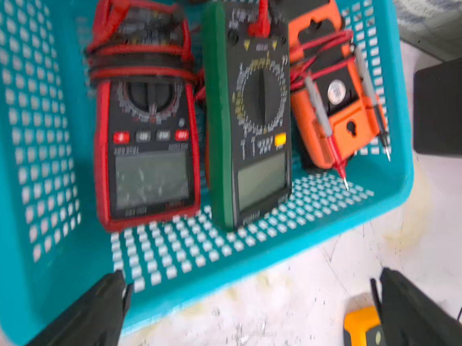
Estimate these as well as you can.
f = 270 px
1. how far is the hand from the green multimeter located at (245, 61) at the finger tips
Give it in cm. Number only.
14.7
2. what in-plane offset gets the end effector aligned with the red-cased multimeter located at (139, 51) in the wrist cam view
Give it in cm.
8.5 to the left; 5.0 up
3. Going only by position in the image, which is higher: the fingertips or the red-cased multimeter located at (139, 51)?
the red-cased multimeter located at (139, 51)
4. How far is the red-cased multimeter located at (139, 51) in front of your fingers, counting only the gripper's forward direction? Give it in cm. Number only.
14.5
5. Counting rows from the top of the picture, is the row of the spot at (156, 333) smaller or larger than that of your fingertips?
larger
